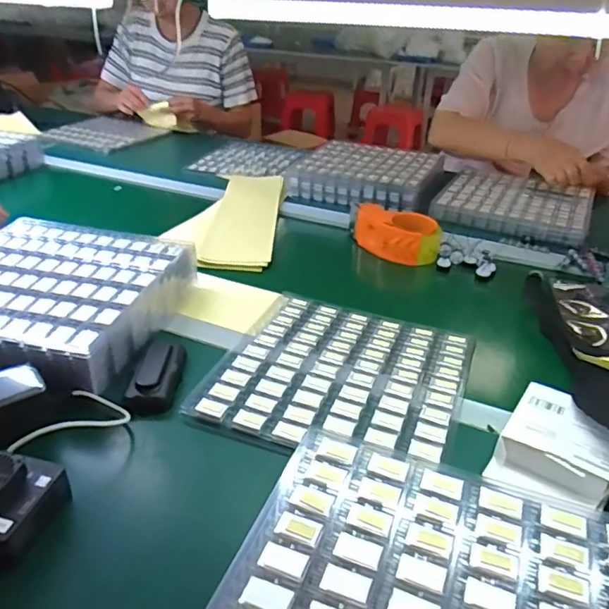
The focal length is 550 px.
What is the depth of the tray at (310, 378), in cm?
63.1
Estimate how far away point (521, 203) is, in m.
1.075
